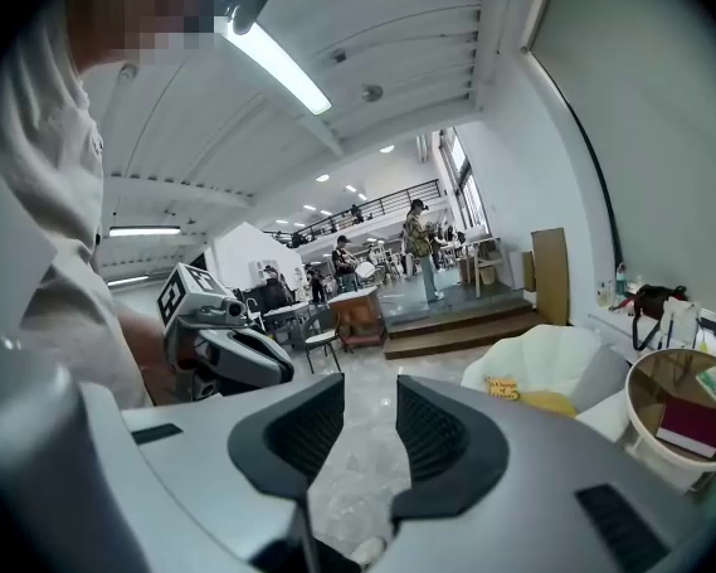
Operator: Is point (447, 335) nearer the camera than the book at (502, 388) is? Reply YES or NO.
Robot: NO.
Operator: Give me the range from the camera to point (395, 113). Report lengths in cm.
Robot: 193.6
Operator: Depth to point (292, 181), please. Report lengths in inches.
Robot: 106.2
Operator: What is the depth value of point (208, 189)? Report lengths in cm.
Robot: 229.1
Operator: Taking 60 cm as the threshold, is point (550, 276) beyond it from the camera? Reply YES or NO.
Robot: YES.
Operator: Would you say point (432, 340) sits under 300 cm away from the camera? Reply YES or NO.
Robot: YES.
